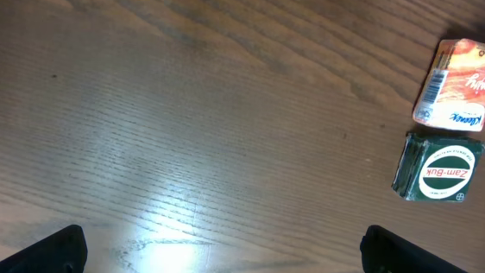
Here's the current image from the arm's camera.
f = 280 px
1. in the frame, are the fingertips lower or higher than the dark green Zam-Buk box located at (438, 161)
lower
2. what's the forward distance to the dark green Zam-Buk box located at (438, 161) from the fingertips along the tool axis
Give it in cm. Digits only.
15.4
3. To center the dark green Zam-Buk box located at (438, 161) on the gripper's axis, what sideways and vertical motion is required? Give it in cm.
right 20.2 / down 5.6
